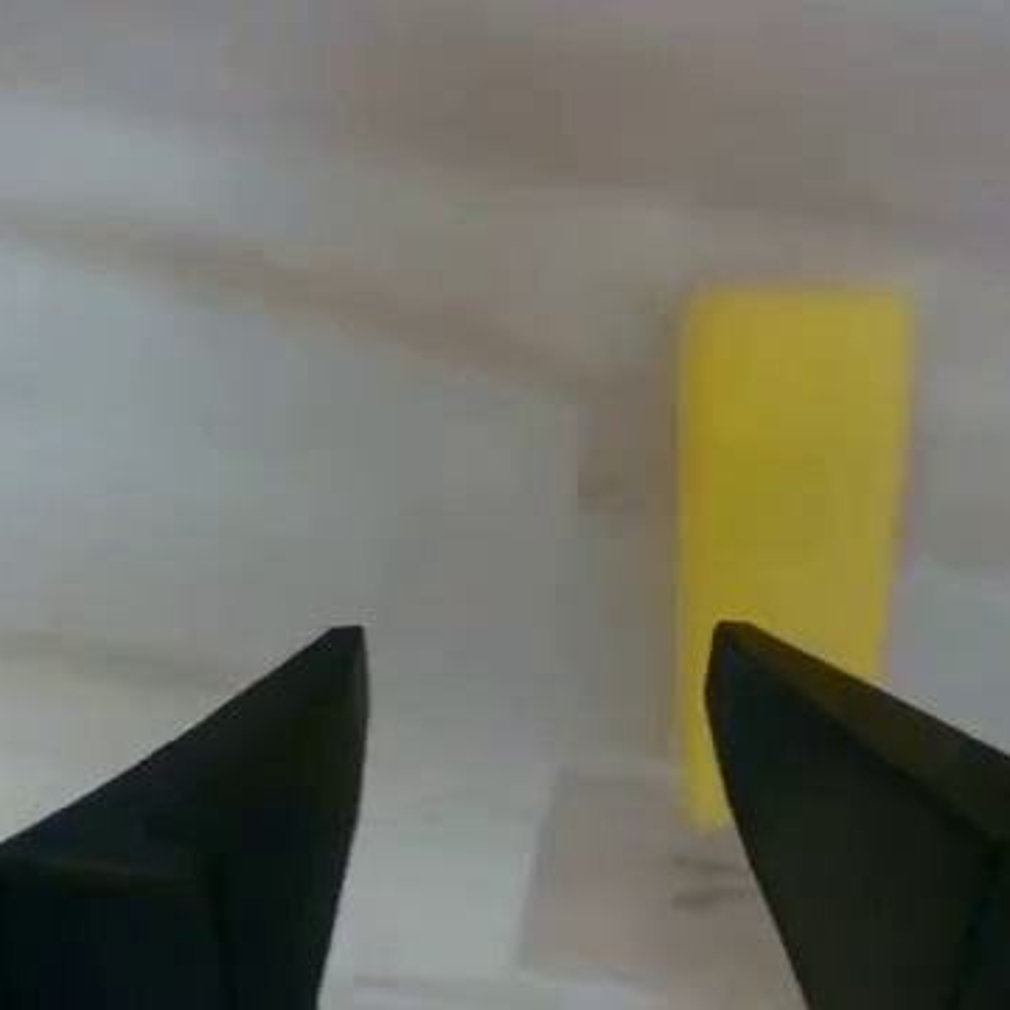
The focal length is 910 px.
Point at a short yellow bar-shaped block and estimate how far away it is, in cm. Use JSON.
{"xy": [789, 534], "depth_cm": 13.0}
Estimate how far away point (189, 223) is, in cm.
12.1
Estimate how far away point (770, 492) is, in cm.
12.8
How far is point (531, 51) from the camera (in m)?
0.114
